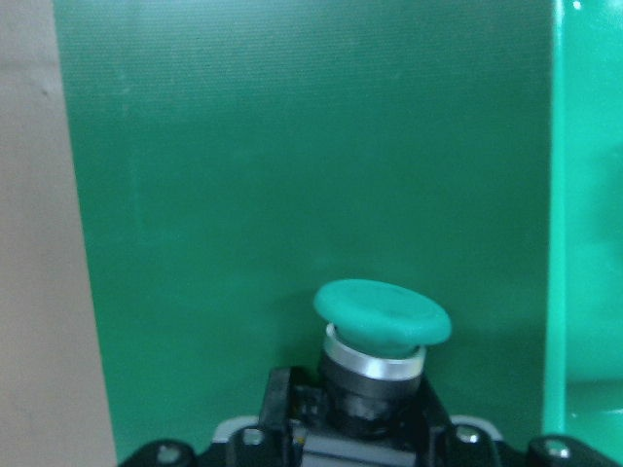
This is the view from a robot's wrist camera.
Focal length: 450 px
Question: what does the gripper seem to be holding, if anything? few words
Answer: A green-capped push button

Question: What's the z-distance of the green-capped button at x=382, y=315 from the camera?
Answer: 5.3 in

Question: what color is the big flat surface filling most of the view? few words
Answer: Dark green

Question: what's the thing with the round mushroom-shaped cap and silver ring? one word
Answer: Button

